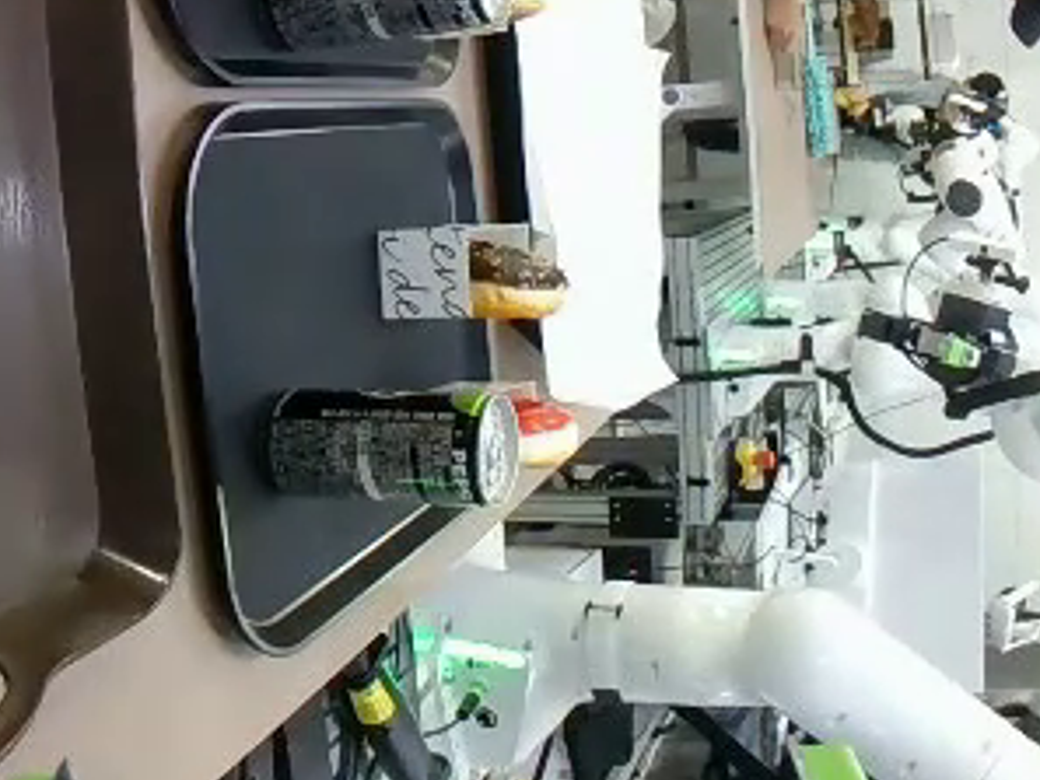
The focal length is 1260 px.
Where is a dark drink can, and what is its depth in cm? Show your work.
Pixel: (425, 445)
Edges: (267, 445), (516, 445)
Span in the image = 516 − 267 = 249 px
Actual span ≈ 12.1 cm
Distance from the camera = focal length × actual span ÷ span in the image = 1260 × 12.1 ÷ 249 = 61.2 cm
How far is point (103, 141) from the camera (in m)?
0.453
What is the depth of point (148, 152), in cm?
51.1
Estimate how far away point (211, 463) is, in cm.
55.1
